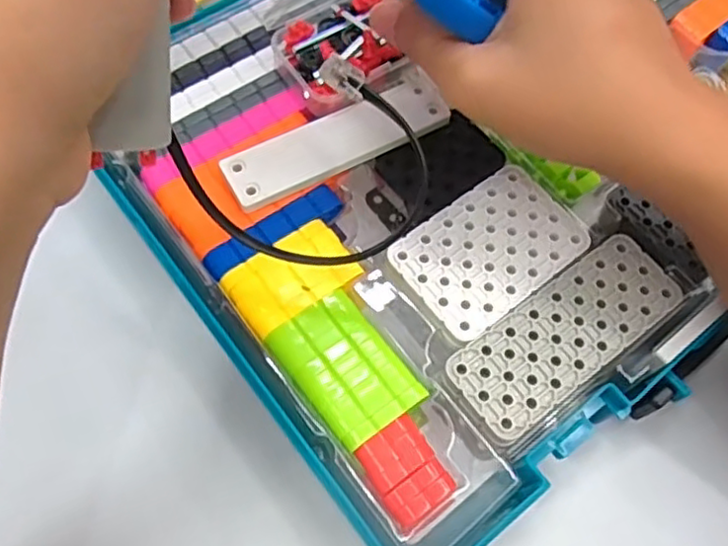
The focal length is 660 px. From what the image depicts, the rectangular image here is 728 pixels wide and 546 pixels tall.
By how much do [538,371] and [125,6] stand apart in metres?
0.195

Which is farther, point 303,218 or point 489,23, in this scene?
point 303,218

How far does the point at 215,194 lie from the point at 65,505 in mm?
136

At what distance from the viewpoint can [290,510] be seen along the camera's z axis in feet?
0.871

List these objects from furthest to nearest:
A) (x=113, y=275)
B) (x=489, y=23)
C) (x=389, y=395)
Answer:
(x=113, y=275) > (x=389, y=395) > (x=489, y=23)

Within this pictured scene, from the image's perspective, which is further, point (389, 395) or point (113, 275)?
point (113, 275)

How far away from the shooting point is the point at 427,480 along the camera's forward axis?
237 mm

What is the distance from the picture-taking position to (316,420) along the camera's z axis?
242 millimetres

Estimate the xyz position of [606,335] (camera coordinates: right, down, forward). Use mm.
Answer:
(96, 25, 262)

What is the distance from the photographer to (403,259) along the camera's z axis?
0.884 feet

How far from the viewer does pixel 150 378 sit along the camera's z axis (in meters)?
0.283

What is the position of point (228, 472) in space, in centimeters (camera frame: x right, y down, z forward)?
(-5.5, 8.1, 27.0)

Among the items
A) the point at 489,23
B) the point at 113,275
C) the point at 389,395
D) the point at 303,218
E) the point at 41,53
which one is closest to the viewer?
the point at 41,53

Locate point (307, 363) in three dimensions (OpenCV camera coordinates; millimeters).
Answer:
(-21, 34, 250)

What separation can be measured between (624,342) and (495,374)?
5.4cm

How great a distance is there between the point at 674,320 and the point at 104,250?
25.0 centimetres

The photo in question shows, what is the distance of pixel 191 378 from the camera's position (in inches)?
11.19

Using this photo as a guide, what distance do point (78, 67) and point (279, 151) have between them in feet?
0.544

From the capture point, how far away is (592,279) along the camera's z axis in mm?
272

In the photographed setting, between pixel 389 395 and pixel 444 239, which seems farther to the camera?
pixel 444 239

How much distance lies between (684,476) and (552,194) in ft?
0.429

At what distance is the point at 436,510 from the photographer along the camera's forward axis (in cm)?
23.3

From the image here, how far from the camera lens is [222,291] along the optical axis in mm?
259
